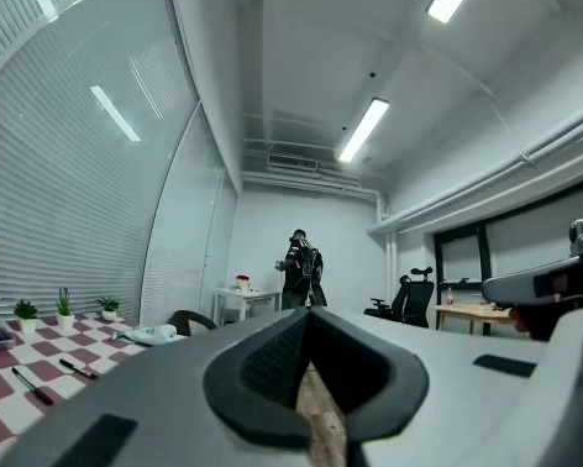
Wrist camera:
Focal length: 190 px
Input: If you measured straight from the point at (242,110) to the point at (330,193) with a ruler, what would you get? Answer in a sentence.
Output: The vector from the point at (242,110) to the point at (330,193) has a length of 2.36 meters.
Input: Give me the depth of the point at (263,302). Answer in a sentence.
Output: The estimated depth of the point at (263,302) from the camera is 2.80 meters.
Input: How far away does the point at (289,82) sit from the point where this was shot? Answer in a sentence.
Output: From where the picture was taken, the point at (289,82) is about 1.99 meters away.
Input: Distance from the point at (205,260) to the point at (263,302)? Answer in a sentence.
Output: The distance from the point at (263,302) to the point at (205,260) is 1.17 meters.
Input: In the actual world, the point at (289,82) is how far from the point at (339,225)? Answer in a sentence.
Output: A string stretched from the point at (289,82) to the point at (339,225) would measure 2.70 meters.
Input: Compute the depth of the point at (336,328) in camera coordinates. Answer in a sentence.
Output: Along the camera's viewing axis, the point at (336,328) is 0.09 meters out.
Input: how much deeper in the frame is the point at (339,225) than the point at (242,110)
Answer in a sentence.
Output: The additional distance from the camera to the point at (339,225), beyond the point at (242,110), is 1.21 meters.
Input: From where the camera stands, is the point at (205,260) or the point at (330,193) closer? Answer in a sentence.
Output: Between the point at (330,193) and the point at (205,260), the nearer to the camera turns out to be the point at (205,260).
